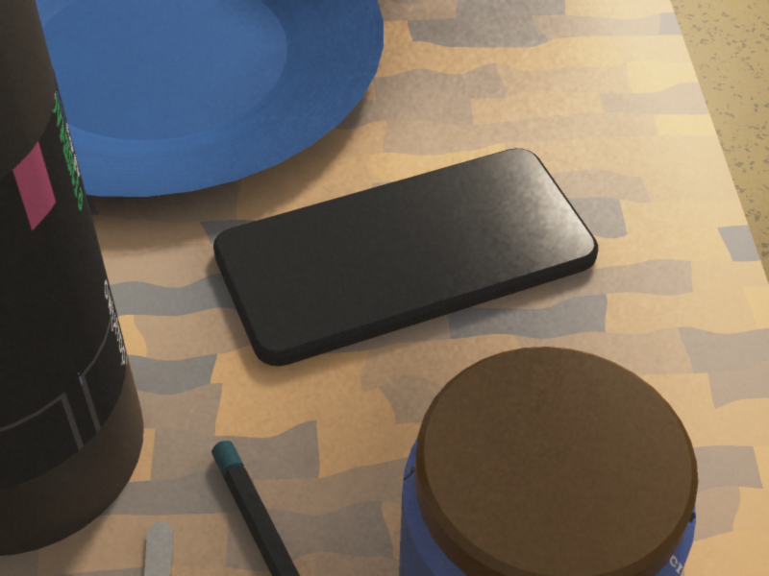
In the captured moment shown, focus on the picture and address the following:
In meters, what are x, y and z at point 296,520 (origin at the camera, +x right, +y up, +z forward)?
(-0.029, -0.078, 0.402)

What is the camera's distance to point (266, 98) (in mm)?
531

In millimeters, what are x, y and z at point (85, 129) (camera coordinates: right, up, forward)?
(-129, 69, 518)

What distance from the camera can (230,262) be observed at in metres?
0.464

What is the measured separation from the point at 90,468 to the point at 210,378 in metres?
0.068

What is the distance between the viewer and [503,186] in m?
0.492

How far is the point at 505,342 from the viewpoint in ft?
1.480

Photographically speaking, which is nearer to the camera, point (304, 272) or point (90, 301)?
point (90, 301)

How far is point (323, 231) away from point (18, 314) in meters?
0.177

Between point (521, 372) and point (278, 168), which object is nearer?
point (521, 372)

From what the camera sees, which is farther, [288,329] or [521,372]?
[288,329]

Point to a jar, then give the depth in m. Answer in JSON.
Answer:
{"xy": [548, 473], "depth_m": 0.305}

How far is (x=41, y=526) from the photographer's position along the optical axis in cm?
38.6

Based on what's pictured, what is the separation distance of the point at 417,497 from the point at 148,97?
0.927 feet

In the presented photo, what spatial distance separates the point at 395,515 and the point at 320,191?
155 millimetres

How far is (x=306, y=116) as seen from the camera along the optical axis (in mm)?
512

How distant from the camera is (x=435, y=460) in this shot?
30.8 centimetres

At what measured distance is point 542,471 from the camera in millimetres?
306
